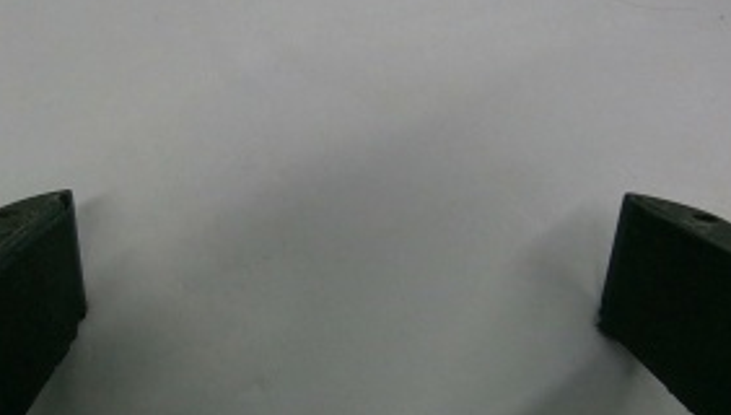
What depth would a depth sensor at the camera report for the spot at (449,159) in centimetres? Return JSON. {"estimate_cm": 11.6}
Of the two, the spot at (374,105) and the spot at (3,294), which is closest to the camera? Return JSON. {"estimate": "spot at (3,294)"}
Which has the larger distance to the camera, the spot at (40,315) or the spot at (242,55)? Return JSON. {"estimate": "spot at (242,55)"}
